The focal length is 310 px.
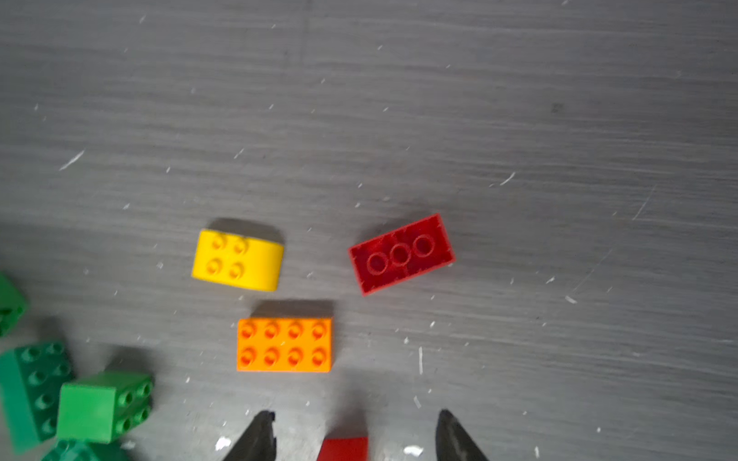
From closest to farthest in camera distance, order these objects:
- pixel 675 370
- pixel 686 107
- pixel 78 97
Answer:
pixel 675 370 → pixel 686 107 → pixel 78 97

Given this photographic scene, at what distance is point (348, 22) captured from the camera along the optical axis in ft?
0.81

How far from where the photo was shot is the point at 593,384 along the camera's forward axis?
7.74 inches

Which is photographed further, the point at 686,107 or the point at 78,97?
the point at 78,97

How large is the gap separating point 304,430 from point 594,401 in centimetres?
19.1

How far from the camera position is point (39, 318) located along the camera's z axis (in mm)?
227

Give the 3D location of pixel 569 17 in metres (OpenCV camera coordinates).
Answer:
(0.144, -0.142, 0.235)

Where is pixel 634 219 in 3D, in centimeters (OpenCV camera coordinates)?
(17.6, -0.6, 21.0)

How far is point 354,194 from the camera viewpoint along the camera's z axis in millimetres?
225

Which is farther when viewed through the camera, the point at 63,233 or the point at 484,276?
the point at 63,233

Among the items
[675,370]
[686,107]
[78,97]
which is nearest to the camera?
[675,370]

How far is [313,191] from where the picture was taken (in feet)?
0.75

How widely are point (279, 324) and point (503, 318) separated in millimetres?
149

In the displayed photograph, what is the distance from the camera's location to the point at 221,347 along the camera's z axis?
21.5 centimetres

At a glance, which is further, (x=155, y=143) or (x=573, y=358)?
(x=155, y=143)

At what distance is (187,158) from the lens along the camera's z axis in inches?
9.40

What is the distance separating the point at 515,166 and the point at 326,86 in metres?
0.15

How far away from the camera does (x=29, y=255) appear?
9.27 inches

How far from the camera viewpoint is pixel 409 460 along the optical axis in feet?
0.64

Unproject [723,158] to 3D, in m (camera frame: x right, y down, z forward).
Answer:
(0.233, -0.043, 0.213)

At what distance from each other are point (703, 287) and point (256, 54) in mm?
347

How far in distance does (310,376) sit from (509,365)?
135mm
